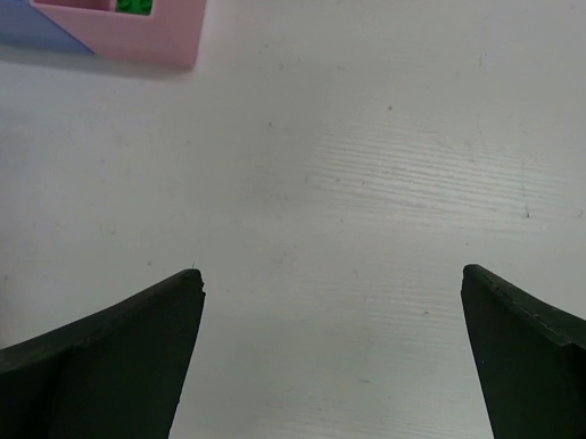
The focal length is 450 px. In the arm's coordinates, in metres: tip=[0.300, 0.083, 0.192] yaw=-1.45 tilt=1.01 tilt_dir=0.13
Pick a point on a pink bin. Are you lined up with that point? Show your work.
Pink bin: pixel (151, 39)
Going straight down, the gripper lands at: (344, 278)
Offset right in the picture ≈ -0.120 m
Offset up in the picture ≈ 0.152 m
Picture right, in the arm's axes = (cos(yaw), sin(yaw)) = (cos(-1.45), sin(-1.45)) = (0.121, -0.993)
Picture up, in the arm's axes = (-sin(yaw), cos(yaw)) = (0.993, 0.121)
Move = offset right × picture right + offset up × picture up = -0.120 × (0.121, -0.993) + 0.152 × (0.993, 0.121) = (0.136, 0.138) m
Goal = tip + move = (0.300, 0.083) + (0.136, 0.138) = (0.436, 0.221) m
Distance to move = √(0.136² + 0.138²) = 0.194 m
Lined up (within 0.02 m)? 0.194 ≥ 0.02, so no
